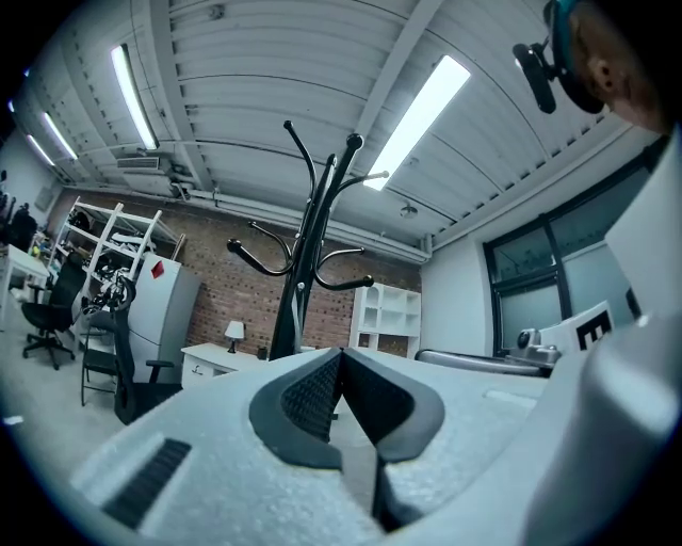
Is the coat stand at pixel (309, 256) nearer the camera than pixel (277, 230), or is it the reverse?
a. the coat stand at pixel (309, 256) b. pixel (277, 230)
a. the coat stand at pixel (309, 256)

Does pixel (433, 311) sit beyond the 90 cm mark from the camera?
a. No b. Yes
b. Yes

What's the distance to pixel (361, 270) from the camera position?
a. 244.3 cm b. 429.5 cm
a. 244.3 cm

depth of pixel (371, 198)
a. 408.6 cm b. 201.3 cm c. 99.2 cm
b. 201.3 cm

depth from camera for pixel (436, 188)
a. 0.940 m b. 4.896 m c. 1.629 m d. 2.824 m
c. 1.629 m

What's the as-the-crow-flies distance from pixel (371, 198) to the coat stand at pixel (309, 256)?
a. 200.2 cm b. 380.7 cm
a. 200.2 cm

